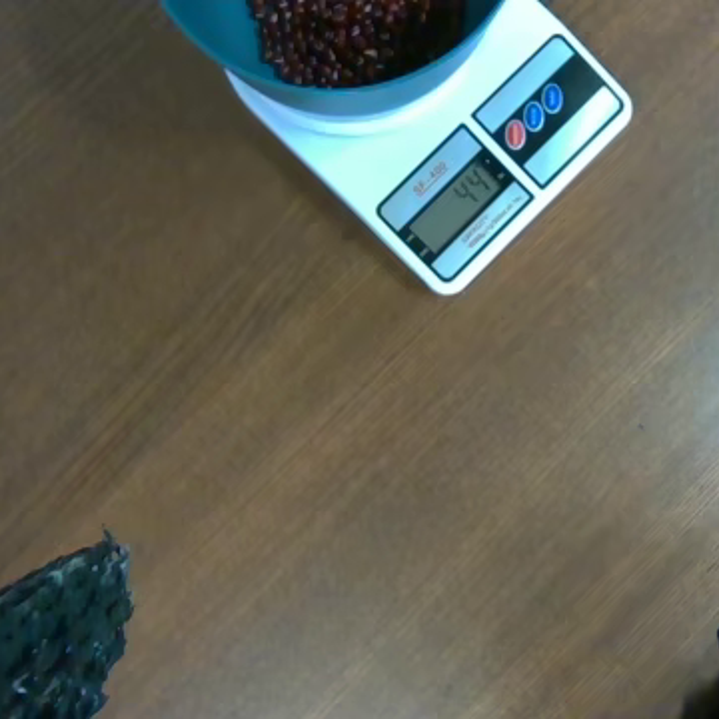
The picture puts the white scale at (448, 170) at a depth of thirty-five centimetres.
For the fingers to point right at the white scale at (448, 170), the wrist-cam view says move up.
